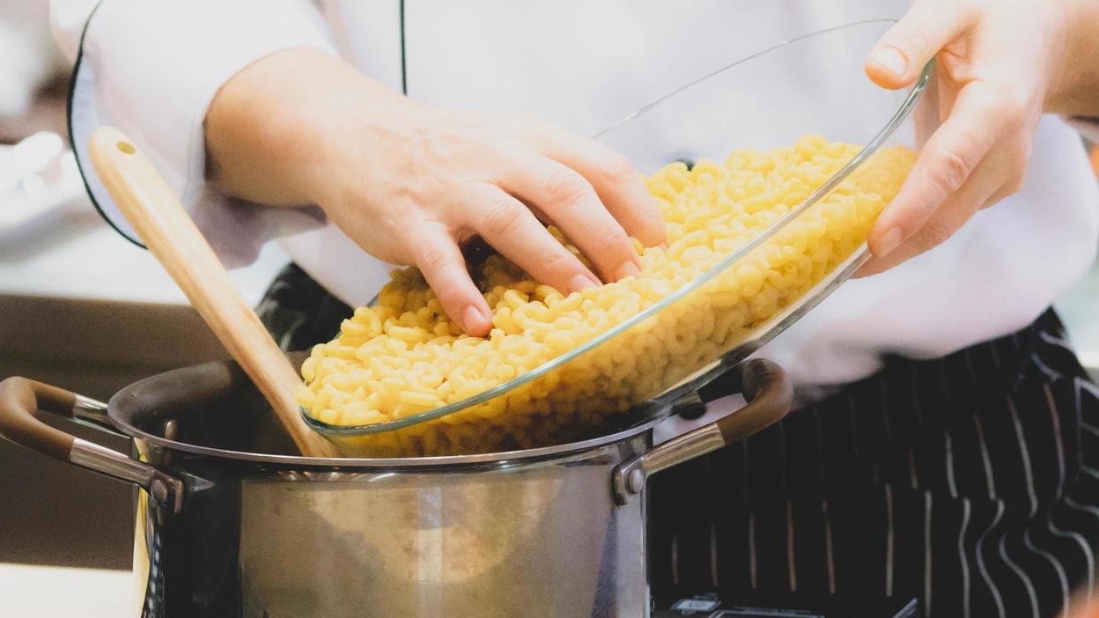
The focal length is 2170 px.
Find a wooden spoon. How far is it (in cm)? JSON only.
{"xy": [202, 278], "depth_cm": 103.8}
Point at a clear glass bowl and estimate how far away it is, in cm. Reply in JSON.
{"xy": [708, 300], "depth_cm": 91.2}
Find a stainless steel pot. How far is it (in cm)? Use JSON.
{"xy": [377, 567], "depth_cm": 88.4}
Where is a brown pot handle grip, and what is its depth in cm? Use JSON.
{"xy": [63, 445], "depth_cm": 91.0}
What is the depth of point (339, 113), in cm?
108.7
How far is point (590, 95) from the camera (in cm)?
125.3
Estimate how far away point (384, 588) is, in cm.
88.6
